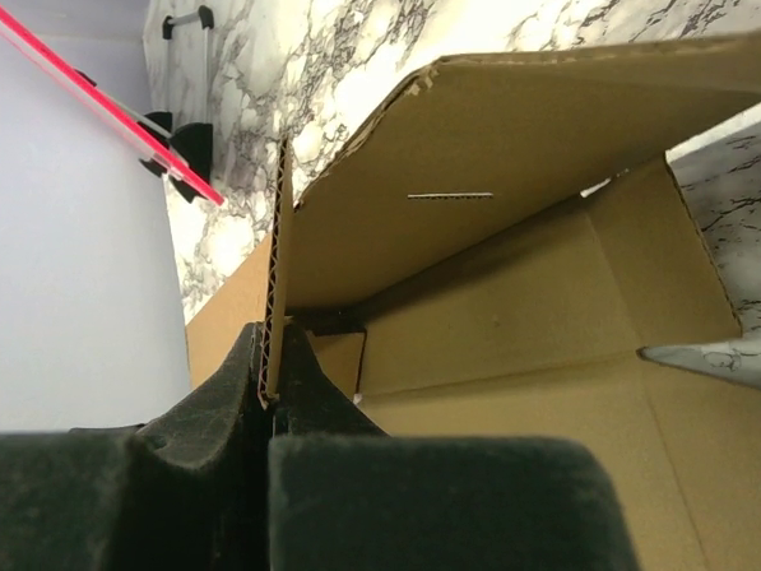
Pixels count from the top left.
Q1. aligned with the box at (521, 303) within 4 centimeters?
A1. No

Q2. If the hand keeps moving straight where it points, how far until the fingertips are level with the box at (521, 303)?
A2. ~3.2 centimeters

